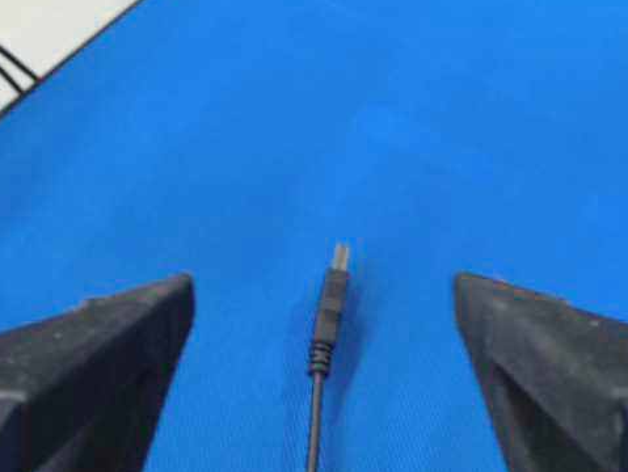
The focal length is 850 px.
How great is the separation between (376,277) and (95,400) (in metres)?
0.19

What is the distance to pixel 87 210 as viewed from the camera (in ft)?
0.96

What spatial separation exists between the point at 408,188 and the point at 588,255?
71 mm

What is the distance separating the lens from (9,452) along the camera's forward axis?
91mm

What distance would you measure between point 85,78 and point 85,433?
0.23 meters

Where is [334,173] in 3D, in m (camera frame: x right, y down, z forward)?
(0.008, -0.023, 0.322)

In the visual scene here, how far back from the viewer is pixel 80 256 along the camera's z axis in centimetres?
28.1

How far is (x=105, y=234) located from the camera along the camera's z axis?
0.29 meters

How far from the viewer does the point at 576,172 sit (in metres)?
0.34

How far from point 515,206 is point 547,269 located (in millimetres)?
30

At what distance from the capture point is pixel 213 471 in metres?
0.24

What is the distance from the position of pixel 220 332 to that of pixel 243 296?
0.052ft

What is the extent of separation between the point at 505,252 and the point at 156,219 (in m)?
0.12

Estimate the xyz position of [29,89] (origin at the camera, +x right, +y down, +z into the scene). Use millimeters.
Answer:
(-107, -55, 326)

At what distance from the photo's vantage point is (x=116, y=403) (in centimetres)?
13.0

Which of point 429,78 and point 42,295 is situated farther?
point 429,78

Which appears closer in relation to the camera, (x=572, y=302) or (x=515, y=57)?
(x=572, y=302)

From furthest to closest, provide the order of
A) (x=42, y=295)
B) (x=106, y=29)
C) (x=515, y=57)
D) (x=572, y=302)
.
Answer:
(x=515, y=57), (x=106, y=29), (x=572, y=302), (x=42, y=295)

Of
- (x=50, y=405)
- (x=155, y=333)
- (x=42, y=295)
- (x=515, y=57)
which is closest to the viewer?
(x=50, y=405)

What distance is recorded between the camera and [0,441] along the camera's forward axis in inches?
3.49

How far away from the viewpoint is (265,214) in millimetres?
304

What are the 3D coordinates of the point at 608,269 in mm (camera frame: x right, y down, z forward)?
(109, 12, 310)

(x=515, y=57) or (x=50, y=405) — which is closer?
(x=50, y=405)
